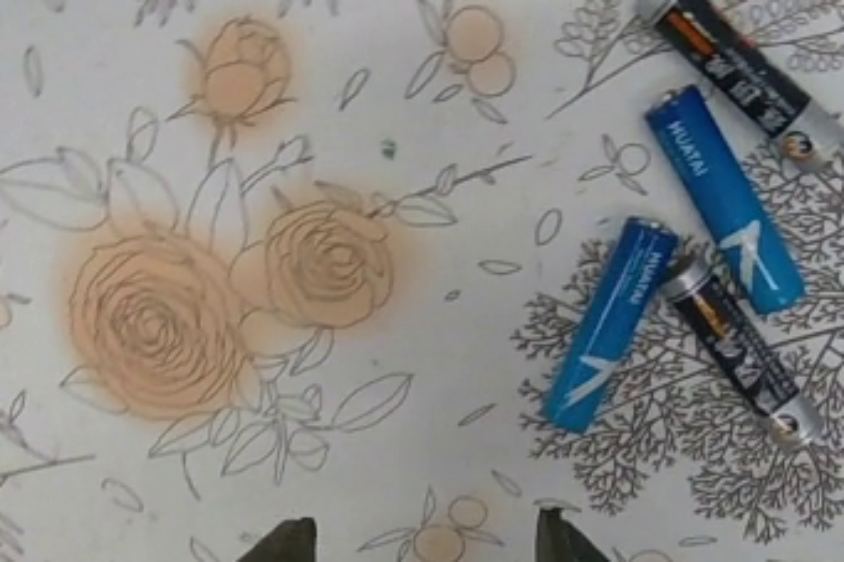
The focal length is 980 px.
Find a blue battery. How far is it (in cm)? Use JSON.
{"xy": [748, 241], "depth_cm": 17.2}
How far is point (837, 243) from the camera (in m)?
0.18
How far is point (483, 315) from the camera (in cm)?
19.5
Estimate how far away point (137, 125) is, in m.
0.19
